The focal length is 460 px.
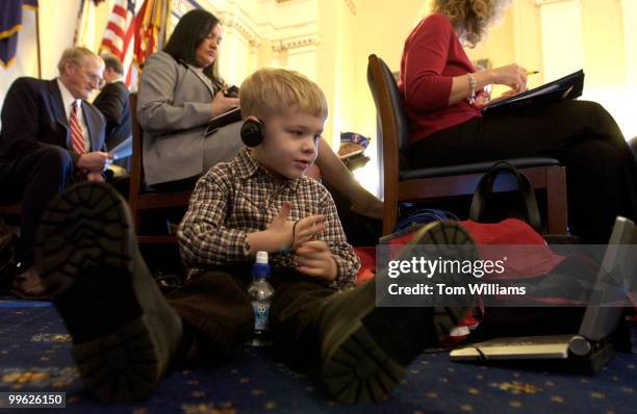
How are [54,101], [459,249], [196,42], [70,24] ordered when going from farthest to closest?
[70,24]
[54,101]
[196,42]
[459,249]

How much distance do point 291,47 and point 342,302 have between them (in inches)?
206

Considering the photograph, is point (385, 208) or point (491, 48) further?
point (491, 48)

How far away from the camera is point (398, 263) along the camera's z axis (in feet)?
1.73

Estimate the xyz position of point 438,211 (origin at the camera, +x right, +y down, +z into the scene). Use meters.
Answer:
(0.31, 0.01, 1.19)

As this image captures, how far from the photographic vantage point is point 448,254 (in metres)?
0.51

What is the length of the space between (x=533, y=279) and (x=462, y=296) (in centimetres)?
37

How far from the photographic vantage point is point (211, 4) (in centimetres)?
461

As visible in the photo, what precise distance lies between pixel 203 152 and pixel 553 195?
1.01 m

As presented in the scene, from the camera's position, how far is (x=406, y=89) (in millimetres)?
1414

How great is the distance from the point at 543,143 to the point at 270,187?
2.67ft

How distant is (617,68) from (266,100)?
14.9ft

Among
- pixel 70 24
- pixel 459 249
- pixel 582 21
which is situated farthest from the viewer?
pixel 582 21

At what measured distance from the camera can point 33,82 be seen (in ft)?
6.98

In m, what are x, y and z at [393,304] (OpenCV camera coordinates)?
(0.08, 0.10, 0.49)

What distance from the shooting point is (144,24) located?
355cm

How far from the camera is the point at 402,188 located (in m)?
1.34

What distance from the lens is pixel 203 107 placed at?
146 cm

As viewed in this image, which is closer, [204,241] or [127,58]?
[204,241]

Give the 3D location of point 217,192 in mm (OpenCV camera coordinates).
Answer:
(-185, -26, 829)

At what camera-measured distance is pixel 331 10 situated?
5309 mm

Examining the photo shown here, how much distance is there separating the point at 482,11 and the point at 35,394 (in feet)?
5.23
